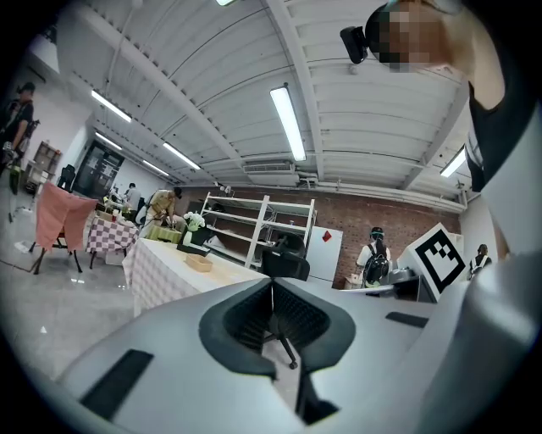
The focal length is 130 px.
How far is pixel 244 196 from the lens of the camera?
3.825 meters

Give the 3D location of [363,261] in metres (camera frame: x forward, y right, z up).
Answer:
(1.556, 1.345, -0.652)

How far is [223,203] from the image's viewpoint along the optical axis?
145.94 inches

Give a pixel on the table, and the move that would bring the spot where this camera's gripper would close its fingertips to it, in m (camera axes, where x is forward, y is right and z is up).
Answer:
[161,269], offset (0.373, -0.538, -0.207)

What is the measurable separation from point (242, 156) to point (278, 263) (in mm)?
2863

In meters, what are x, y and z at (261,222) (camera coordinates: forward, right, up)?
(2.552, -0.189, -0.122)

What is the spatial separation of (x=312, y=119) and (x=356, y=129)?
2.396 ft

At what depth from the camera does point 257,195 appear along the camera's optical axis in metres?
3.631

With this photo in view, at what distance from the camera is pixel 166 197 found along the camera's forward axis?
78.18 inches

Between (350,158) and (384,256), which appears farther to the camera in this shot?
(350,158)

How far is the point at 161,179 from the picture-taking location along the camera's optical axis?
4.909 m

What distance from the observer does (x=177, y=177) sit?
16.098ft

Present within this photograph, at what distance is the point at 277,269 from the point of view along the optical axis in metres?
1.014

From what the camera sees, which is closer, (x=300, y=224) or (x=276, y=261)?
(x=276, y=261)

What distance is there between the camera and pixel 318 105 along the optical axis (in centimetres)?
136.1

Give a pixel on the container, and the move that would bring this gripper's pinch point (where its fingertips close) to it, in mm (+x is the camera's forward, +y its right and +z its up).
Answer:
[199,264], offset (467, -368, -192)

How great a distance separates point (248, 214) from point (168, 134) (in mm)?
3099

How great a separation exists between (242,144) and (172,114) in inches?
67.08

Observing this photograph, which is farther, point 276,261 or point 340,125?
point 340,125
